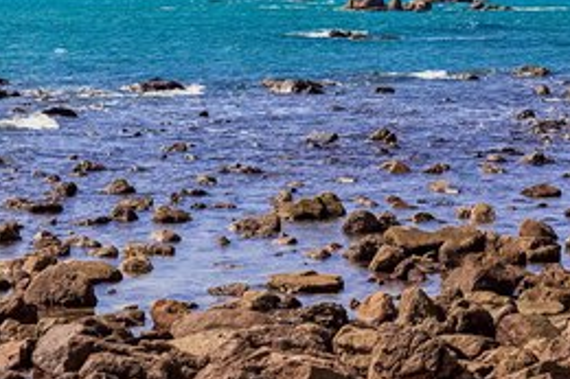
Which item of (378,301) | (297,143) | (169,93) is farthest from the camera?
(169,93)

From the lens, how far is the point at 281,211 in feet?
122

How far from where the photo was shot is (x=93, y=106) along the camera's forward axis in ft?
223

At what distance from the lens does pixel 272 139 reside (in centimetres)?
5485

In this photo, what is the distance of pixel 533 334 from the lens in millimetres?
23662

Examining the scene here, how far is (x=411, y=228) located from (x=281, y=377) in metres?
15.3

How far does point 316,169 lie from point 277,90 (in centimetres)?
3128

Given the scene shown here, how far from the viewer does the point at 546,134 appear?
57066 millimetres

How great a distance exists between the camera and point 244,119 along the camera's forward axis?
62.4 meters

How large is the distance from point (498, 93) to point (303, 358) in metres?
59.7

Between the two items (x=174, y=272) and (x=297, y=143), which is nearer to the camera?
(x=174, y=272)

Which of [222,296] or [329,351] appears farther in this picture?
[222,296]

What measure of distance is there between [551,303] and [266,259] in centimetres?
756

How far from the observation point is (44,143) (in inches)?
2075

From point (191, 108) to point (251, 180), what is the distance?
78.6 ft

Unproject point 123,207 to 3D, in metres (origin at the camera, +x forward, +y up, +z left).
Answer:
(36.96, -0.48, 4.36)

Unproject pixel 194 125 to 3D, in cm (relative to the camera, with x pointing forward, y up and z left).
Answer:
(5915, 275, 393)

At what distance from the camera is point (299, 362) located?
18.5 m

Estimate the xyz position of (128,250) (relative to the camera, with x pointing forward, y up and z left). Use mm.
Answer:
(31282, -1410, 3588)

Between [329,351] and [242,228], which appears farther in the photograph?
[242,228]

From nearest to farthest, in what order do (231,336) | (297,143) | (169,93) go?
(231,336) → (297,143) → (169,93)

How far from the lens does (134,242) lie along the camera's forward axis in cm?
3341

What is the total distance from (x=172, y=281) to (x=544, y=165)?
2224 cm
